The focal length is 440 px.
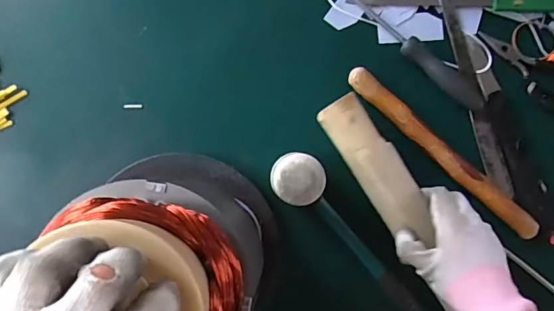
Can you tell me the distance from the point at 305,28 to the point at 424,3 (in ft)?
0.420

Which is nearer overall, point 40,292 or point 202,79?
point 40,292

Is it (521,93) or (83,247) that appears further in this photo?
(521,93)

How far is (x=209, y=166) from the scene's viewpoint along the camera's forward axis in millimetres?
447

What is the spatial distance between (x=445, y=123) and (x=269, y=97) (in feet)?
0.620

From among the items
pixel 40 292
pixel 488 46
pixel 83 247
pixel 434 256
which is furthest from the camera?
pixel 488 46

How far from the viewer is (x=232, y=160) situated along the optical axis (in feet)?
1.498

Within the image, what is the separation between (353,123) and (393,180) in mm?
66

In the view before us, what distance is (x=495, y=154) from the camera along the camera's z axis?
442 mm

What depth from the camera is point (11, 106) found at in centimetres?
46.6

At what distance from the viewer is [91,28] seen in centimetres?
47.1

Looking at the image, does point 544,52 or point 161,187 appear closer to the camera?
point 161,187

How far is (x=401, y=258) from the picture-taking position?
1.266 feet

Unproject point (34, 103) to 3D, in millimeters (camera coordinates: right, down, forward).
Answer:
(-245, -52, 467)

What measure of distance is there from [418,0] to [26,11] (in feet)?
1.321

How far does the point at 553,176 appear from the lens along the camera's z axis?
432mm

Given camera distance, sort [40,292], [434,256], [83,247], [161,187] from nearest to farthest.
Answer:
[40,292], [83,247], [161,187], [434,256]

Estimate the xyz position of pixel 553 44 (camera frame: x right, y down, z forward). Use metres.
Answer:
(0.291, -0.117, 0.440)

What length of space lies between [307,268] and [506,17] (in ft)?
1.108

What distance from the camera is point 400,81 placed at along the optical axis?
1.498ft

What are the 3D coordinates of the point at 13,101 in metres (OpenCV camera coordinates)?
(-0.264, -0.054, 0.466)

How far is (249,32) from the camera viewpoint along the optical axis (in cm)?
46.7

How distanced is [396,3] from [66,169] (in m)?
0.382
